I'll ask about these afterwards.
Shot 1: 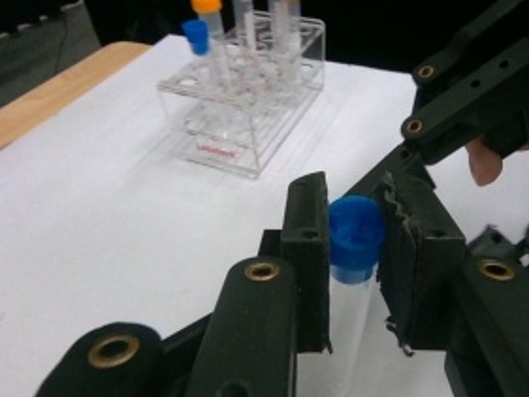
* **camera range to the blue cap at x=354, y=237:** 0.087m
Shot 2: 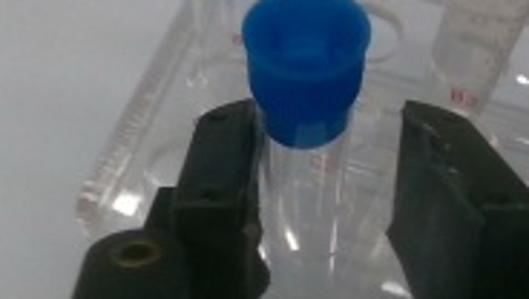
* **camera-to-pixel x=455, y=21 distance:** 0.124m
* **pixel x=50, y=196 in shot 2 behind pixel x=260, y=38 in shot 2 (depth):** 0.117m
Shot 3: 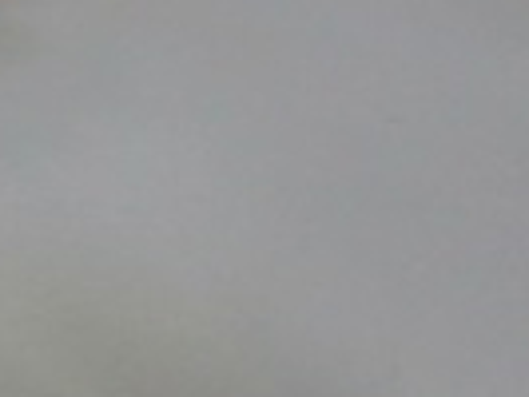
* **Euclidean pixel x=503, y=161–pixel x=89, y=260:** 0.156m
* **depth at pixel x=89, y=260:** 0.291m
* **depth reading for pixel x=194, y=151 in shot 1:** 0.378m
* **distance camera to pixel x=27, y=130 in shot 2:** 0.206m
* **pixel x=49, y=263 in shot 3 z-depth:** 0.289m
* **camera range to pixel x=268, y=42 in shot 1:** 0.383m
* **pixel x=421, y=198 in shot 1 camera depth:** 0.084m
